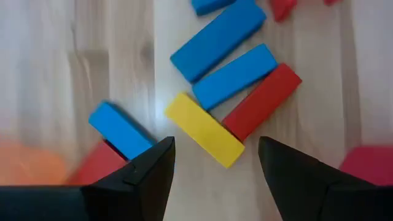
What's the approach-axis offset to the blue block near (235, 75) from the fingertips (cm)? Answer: about 7.4 centimetres
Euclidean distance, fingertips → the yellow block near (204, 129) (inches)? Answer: about 2.4 inches
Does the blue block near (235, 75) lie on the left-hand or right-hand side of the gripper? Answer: right
